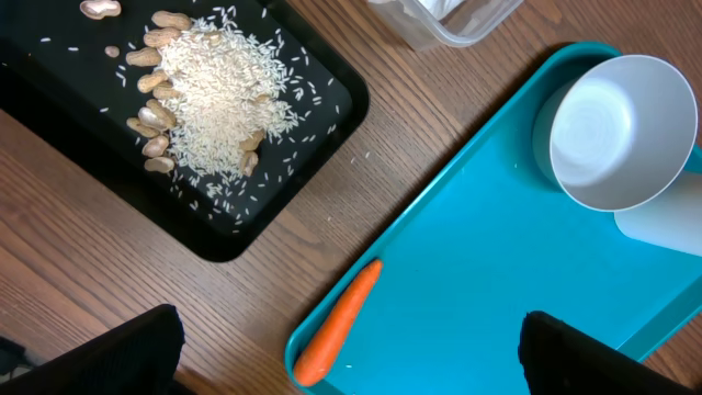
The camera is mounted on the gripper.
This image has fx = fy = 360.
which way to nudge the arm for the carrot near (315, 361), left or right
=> left
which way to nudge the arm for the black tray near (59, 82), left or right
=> left
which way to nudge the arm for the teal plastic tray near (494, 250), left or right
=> right
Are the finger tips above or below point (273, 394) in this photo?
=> above
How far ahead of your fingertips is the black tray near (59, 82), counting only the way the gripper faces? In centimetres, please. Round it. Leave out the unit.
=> 22
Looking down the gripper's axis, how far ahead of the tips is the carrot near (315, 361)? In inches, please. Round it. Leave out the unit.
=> 6
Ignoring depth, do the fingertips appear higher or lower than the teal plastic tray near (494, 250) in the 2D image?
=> lower
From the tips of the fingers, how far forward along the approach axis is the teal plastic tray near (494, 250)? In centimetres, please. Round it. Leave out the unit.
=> 21
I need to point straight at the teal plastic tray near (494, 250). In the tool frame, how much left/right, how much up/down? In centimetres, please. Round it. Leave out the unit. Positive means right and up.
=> [14, -12]
